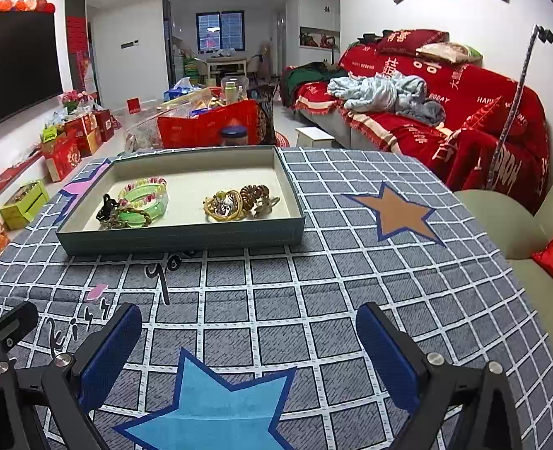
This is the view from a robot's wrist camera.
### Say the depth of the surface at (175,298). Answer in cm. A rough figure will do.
21 centimetres

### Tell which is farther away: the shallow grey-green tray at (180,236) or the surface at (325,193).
the surface at (325,193)

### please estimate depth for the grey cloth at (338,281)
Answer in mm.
237 millimetres

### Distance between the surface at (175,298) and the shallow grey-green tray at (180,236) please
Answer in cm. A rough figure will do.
7 centimetres

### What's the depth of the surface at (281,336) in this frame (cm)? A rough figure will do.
19 centimetres

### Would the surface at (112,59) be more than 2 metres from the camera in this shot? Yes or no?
yes

